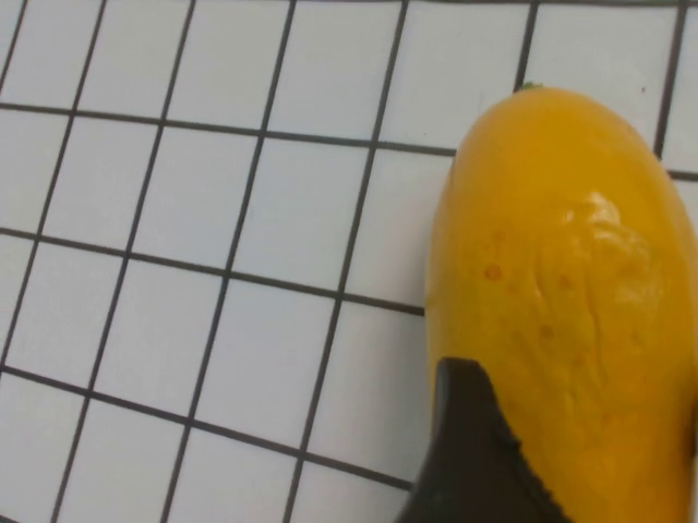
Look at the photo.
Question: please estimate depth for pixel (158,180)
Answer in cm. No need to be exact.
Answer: ~22 centimeters

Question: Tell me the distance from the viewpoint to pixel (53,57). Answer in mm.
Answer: ~247 millimeters

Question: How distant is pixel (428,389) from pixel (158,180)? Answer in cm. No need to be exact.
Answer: ~11 centimeters

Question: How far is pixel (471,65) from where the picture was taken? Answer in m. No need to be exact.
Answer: ~0.19 meters

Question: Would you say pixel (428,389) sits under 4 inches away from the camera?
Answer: no

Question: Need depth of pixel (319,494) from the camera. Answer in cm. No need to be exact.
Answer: ~19 centimeters

